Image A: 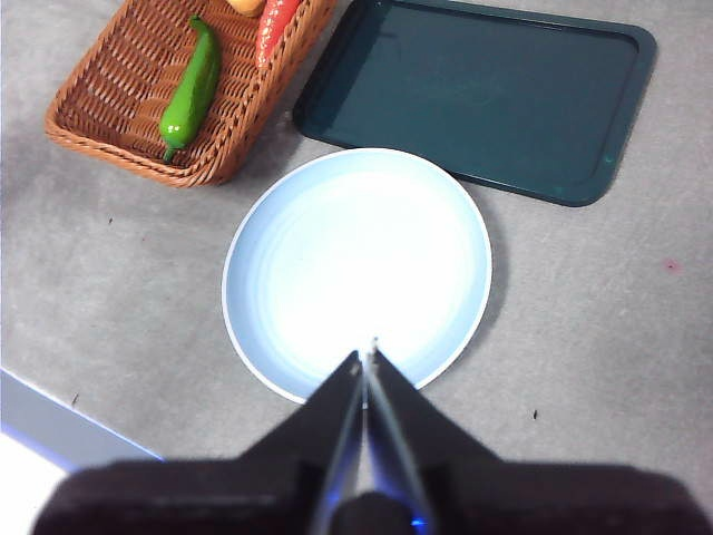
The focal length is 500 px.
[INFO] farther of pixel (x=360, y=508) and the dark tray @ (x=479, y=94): the dark tray @ (x=479, y=94)
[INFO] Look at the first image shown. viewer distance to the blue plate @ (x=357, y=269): 38.4 centimeters
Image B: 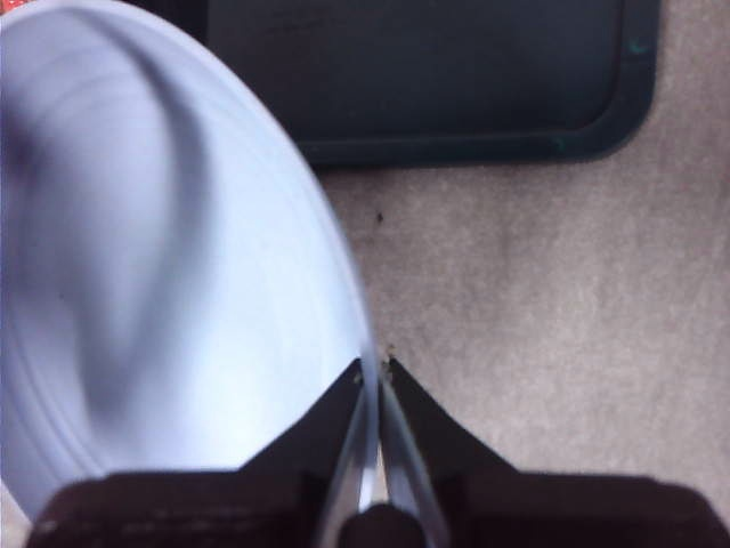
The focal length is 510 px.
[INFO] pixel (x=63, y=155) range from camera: 17.1 centimeters
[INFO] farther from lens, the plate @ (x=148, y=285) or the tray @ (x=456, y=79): the tray
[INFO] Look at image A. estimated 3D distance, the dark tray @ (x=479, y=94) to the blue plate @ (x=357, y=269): 17.6 centimeters
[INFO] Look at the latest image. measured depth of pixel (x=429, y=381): 22.8 centimeters
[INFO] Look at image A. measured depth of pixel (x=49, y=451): 38.8 centimeters
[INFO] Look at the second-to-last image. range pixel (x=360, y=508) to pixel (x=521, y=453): 27.9 centimeters
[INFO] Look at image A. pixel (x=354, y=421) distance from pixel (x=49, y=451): 39.0 centimeters
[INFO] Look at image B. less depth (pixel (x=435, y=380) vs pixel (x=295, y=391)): pixel (x=295, y=391)
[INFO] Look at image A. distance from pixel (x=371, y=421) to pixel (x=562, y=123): 34.1 centimeters
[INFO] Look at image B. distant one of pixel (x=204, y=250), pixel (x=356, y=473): pixel (x=204, y=250)
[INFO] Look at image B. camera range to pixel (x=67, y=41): 14.6 centimeters
